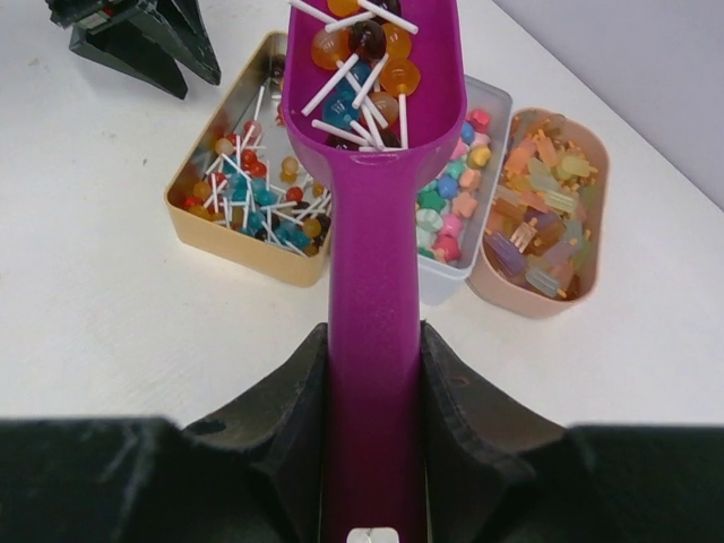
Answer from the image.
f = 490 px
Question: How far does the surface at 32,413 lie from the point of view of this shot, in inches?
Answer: 12.2 in

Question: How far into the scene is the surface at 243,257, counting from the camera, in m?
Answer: 0.361 m

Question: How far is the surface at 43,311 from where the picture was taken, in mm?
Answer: 335 mm

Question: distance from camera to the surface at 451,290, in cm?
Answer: 36.0 cm

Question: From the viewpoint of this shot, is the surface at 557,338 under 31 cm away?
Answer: no

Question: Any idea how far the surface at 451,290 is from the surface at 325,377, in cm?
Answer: 25.9 cm

